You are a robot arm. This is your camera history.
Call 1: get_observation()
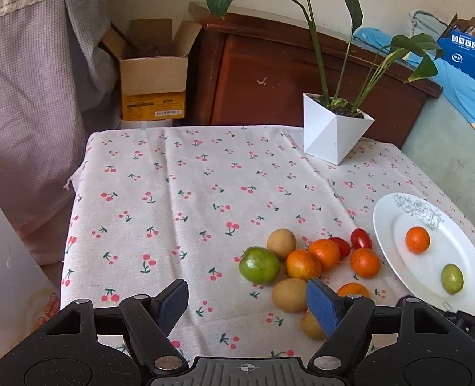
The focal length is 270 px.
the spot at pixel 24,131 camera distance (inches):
12.9
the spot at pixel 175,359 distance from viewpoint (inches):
2.3
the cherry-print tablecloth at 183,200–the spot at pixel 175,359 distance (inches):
8.5
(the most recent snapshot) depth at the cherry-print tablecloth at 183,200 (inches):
10.6
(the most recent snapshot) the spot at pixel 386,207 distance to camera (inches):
12.2
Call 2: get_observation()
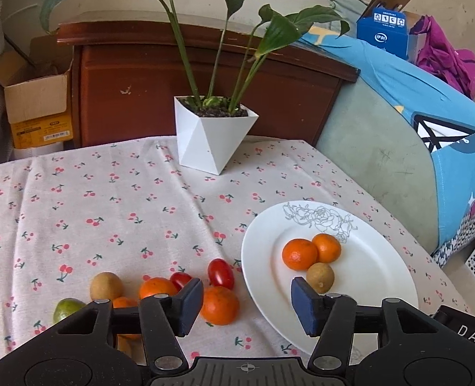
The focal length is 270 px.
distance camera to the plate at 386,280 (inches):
10.3
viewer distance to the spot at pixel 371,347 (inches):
7.2
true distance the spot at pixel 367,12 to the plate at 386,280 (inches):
22.9
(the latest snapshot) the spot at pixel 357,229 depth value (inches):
12.2
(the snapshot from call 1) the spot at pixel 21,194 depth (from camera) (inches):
14.7
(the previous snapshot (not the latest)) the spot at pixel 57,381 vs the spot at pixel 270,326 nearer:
spot at pixel 57,381
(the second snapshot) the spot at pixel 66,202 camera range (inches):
9.8
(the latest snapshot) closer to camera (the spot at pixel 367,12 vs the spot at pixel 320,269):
spot at pixel 320,269
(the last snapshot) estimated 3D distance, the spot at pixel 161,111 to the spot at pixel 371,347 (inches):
15.0
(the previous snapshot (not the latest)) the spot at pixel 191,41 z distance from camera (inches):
18.4
